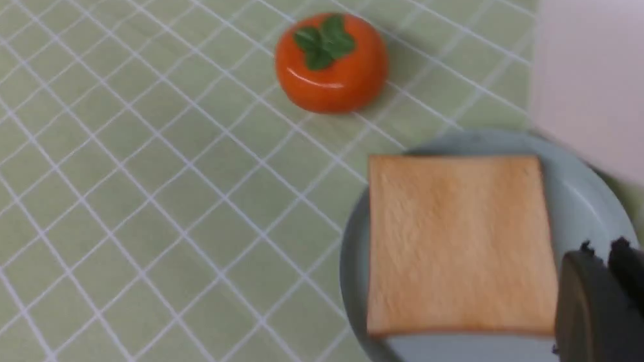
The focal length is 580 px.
In the real world, how wide is the toast at pixel (464,273)? Tell me briefly. About 0.113 meters.
What's the range from the camera to the toast at pixel (464,273)? Tell me briefly. Estimated at 0.362 meters.
